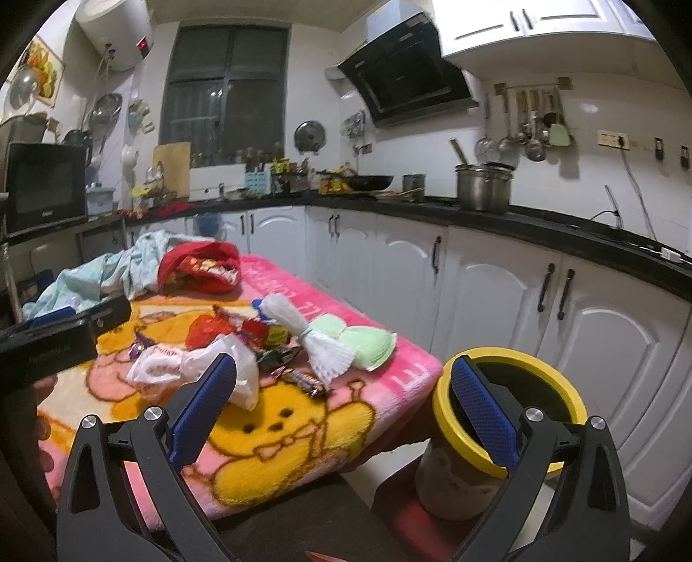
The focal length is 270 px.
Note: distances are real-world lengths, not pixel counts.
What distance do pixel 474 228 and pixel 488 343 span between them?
0.346 m

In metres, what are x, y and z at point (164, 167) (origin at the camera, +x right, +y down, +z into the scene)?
(-1.424, -0.922, 1.605)

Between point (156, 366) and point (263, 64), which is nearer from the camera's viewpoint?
point (156, 366)

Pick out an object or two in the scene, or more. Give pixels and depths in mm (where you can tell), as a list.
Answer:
- yellow-rimmed bin (441, 402): 305 mm
- dark candy wrapper (303, 381): 294 mm
- white foam net sleeve (320, 342)

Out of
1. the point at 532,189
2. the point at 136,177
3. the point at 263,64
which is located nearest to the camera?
the point at 532,189

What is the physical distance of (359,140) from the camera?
2033mm

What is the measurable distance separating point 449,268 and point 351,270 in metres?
0.658

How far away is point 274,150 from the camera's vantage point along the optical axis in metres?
2.096

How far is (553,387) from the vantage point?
0.335 metres

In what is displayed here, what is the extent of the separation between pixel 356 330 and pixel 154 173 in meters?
1.847

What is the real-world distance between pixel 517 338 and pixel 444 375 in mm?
424

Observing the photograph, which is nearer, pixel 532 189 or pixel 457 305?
pixel 457 305

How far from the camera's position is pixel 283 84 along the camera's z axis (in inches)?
75.73

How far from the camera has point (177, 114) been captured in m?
1.644

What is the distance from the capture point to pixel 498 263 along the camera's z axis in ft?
2.123

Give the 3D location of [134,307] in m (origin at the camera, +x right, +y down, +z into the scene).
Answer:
(-0.484, 0.053, 0.470)

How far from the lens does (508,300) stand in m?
0.630

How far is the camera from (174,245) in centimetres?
62.6
